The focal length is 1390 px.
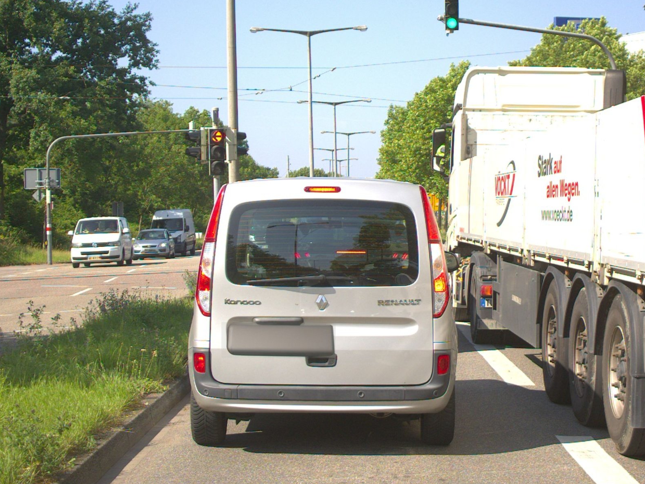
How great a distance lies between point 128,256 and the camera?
51542mm

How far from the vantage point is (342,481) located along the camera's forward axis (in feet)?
27.2

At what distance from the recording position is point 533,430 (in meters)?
10.1

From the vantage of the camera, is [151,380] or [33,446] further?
[151,380]

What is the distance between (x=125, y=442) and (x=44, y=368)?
2304 millimetres

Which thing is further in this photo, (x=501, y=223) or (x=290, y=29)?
(x=290, y=29)

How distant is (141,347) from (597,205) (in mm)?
5234

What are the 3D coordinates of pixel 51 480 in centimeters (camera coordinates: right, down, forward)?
(-139, 121, 717)

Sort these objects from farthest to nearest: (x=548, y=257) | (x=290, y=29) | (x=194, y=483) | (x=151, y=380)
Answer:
(x=290, y=29) → (x=548, y=257) → (x=151, y=380) → (x=194, y=483)

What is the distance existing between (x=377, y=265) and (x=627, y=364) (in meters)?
1.82

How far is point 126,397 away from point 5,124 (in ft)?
226

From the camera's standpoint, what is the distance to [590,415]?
10.1 m

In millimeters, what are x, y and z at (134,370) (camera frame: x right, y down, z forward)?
(-1617, 1097, 11990)

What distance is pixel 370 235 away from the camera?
10.5 metres

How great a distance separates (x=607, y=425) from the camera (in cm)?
991

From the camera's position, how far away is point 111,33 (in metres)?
78.6

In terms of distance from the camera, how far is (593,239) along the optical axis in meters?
9.83

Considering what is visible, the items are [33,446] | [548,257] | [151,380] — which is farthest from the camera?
[548,257]

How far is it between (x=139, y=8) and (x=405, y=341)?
71.2m

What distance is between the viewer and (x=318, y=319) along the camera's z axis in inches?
358

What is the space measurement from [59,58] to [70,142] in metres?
6.45

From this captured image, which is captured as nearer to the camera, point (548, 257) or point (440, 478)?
point (440, 478)

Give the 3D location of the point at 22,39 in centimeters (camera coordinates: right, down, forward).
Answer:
(-1625, -1088, 7568)
